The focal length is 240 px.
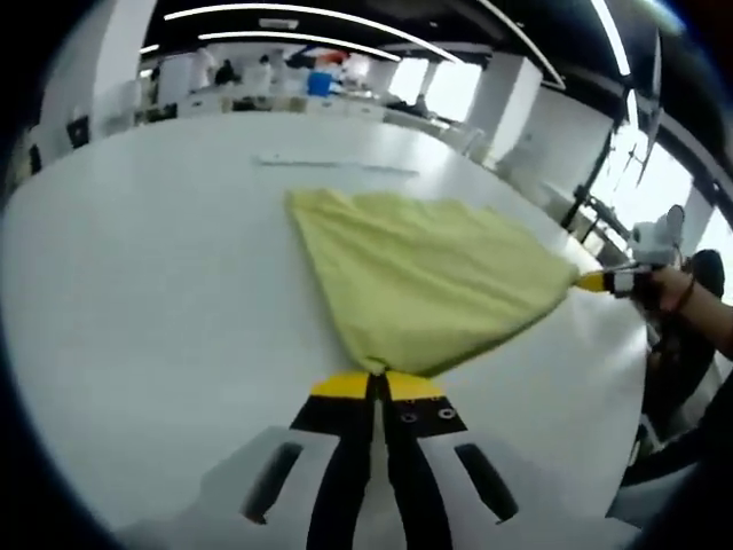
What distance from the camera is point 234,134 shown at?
410 millimetres

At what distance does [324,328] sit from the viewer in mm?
143

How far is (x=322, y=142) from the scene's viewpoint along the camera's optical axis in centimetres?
45.1

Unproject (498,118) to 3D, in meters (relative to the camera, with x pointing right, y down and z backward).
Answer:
(2.085, -2.579, -3.153)

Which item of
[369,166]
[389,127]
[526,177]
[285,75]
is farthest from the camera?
[526,177]

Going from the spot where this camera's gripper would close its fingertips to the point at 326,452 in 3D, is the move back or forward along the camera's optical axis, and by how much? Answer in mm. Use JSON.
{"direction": "back", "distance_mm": 70}

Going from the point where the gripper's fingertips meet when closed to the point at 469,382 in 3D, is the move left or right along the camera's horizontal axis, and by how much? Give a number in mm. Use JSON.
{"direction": "right", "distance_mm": 62}

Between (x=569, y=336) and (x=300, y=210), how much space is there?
0.315 metres

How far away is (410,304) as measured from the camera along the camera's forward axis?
16.0 cm

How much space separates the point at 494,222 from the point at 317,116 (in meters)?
0.731

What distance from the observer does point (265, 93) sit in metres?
1.473

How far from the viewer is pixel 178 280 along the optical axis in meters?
0.132

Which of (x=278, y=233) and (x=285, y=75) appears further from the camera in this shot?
(x=285, y=75)

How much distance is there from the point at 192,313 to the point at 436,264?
0.190 meters

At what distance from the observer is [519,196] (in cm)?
61.9

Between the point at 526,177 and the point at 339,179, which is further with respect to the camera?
the point at 526,177

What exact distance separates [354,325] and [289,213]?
0.142 m

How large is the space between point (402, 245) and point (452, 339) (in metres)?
0.093

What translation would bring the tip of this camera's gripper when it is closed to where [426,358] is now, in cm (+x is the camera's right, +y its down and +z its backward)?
(3.2, 0.0, -0.9)

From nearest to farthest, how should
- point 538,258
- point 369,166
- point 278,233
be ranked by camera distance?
point 278,233
point 538,258
point 369,166

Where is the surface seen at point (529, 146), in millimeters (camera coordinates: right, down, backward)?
(2899, -2349, -3474)

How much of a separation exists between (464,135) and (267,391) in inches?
106.57

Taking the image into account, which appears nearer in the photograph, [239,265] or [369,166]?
[239,265]

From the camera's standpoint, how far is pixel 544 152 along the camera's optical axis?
10.790 ft

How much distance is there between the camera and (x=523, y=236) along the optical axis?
33.3 centimetres

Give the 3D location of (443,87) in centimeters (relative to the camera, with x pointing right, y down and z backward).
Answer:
(154.6, -415.6, -422.9)

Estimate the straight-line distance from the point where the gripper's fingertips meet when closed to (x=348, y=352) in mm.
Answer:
17
